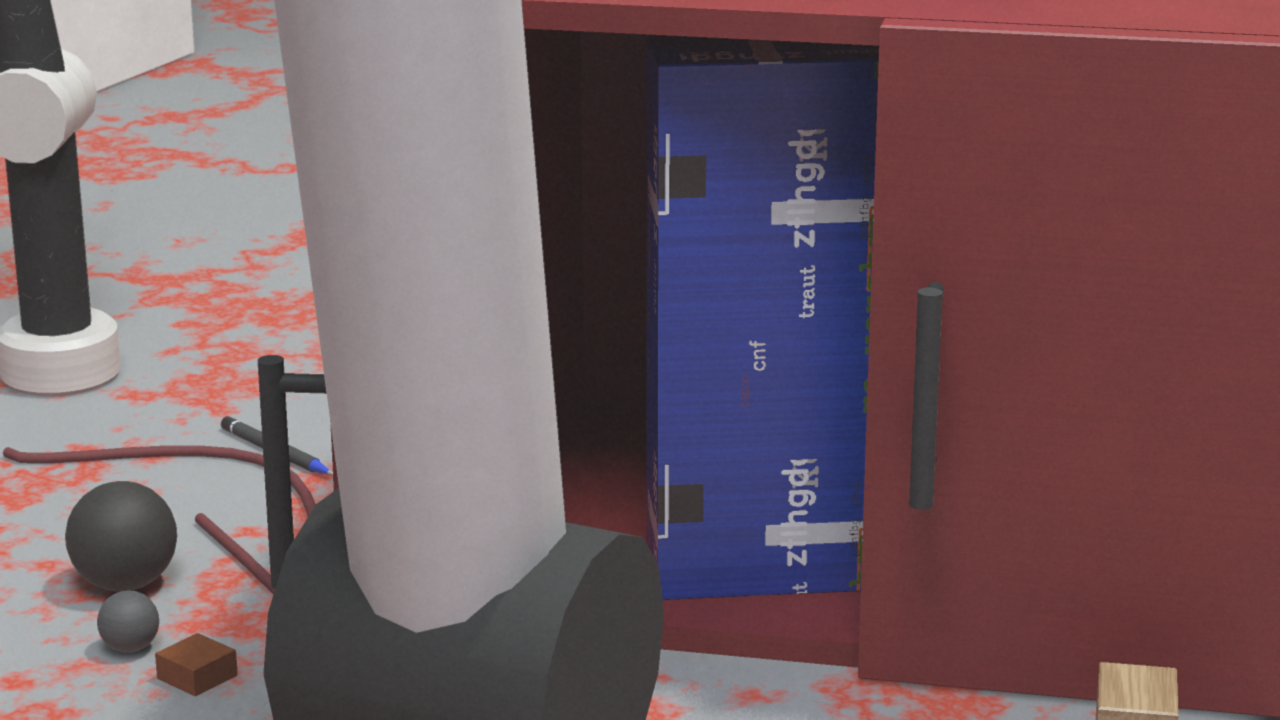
Is the pen at pixel x=256, y=439 nearer the camera than the ball at pixel x=121, y=536, or is it the reverse? The ball.
Pixel x=606, y=284 vs pixel x=724, y=582, which is nearer the lens? Pixel x=724, y=582.
How far would I have to move to get from the ball at pixel x=121, y=536 to the block at pixel x=196, y=664 in a straight line? 0.3 feet.
In this picture, how far from the camera is the block at pixel x=196, y=664? 4.0 feet.
Report the depth value at pixel x=502, y=344. 2.7 feet.
Need depth of pixel x=965, y=456 from the camera. 3.9 feet.
